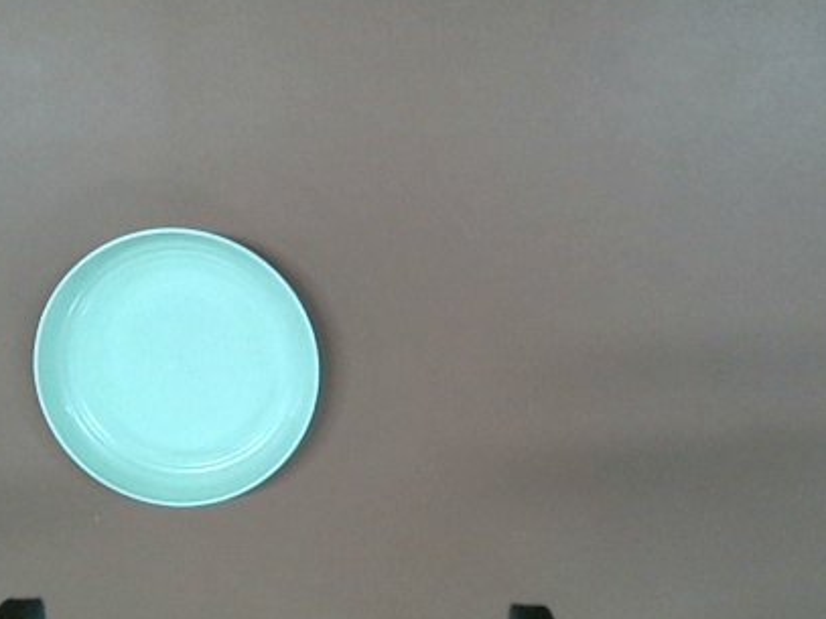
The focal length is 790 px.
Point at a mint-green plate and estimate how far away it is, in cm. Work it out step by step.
Location: (175, 348)
Edges: (35, 368), (317, 368)
Apparent size = 317 − 35 = 282 px
True size ≈ 19.7 cm
Distance from the camera = focal length × true size / apparent size = 790 × 19.7 / 282 = 55.2 cm
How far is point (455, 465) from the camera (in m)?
0.579
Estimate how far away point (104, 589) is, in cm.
60.7
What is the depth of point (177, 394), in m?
0.570
